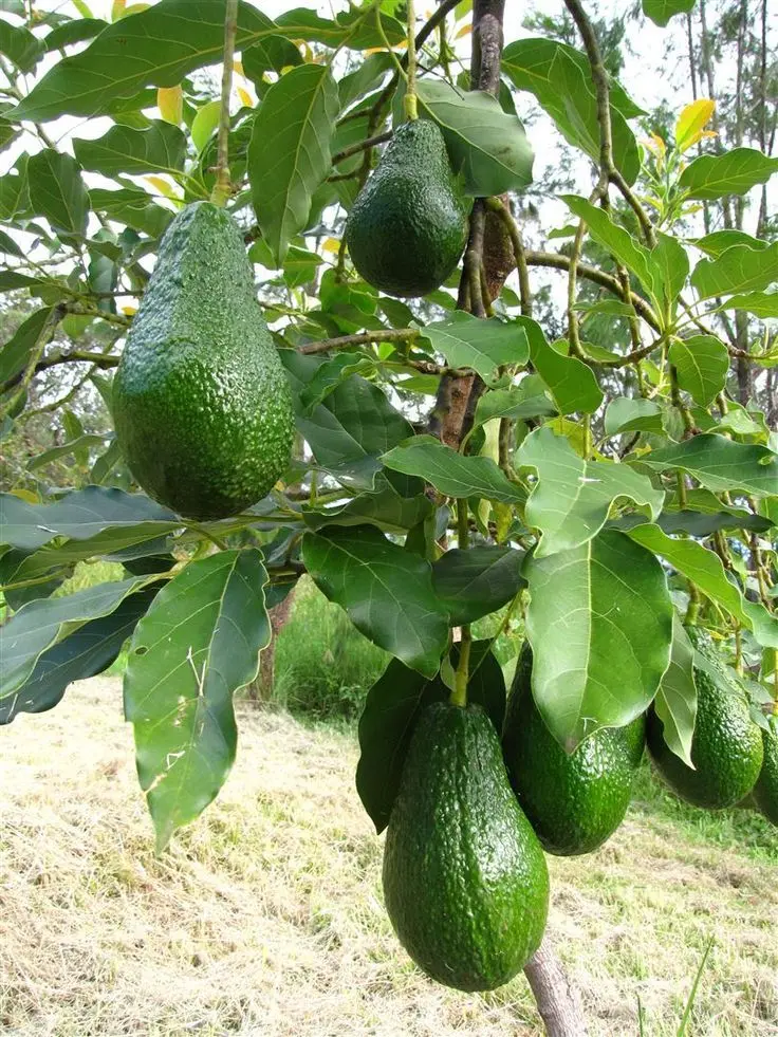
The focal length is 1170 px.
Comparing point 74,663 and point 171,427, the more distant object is point 74,663.
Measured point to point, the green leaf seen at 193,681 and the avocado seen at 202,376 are thirteen centimetres apart.
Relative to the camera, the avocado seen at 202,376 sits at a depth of fifty-two centimetres.
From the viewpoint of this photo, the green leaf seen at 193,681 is fifty-one centimetres away.
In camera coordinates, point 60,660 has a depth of sixty centimetres.
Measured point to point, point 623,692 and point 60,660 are twenty-nine centimetres apart.
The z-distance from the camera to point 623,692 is forty-eight centimetres.
